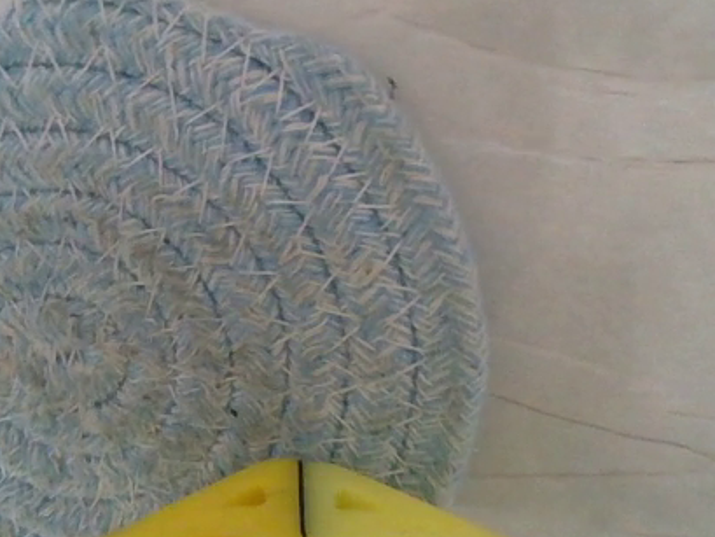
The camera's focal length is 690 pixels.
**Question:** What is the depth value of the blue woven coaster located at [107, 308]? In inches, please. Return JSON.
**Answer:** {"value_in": 3.7}

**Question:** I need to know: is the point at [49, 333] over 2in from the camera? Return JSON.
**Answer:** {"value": true}

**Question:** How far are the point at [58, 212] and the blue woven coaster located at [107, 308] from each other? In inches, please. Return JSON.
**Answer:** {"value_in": 0.6}

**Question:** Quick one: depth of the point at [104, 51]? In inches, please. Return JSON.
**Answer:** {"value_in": 3.3}

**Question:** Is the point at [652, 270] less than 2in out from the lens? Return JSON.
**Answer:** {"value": false}

